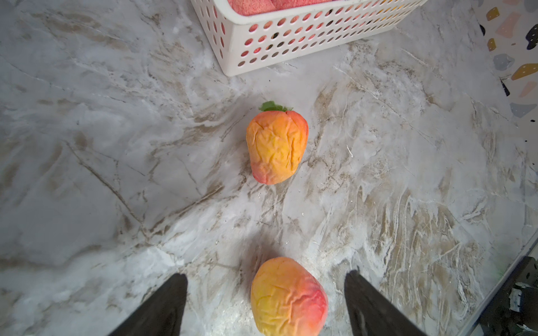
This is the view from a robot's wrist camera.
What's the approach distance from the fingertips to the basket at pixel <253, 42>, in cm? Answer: 14.5 cm
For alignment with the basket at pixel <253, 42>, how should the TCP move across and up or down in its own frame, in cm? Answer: 1.2 cm left / 11.1 cm up
